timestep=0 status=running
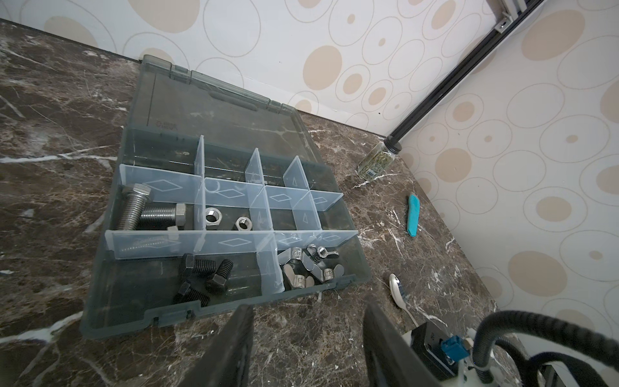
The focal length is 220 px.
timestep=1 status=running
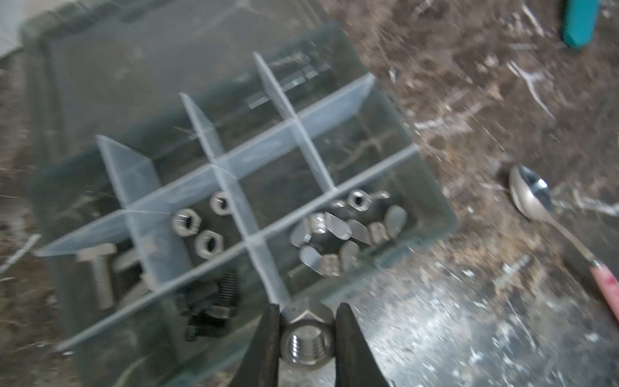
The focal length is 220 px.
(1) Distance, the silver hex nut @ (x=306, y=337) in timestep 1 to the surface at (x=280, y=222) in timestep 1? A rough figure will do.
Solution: 83 mm
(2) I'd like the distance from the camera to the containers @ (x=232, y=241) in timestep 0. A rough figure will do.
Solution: 240 mm
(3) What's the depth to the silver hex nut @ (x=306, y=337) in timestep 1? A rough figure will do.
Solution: 86 mm
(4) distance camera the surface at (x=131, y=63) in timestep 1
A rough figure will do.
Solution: 250 mm
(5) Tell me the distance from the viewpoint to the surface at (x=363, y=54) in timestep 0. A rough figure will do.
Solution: 548 mm
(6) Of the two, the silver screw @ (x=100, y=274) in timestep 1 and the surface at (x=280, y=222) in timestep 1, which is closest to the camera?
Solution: the surface at (x=280, y=222) in timestep 1
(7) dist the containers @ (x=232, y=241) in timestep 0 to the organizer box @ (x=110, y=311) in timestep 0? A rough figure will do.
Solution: 112 mm
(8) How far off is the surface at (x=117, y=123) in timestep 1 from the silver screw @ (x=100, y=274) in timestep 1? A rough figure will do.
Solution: 150 mm
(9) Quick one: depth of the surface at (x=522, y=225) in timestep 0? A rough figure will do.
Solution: 575 mm
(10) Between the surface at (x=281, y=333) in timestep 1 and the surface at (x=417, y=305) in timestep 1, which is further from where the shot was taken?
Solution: the surface at (x=417, y=305) in timestep 1
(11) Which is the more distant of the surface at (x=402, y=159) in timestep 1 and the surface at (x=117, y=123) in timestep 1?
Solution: the surface at (x=117, y=123) in timestep 1
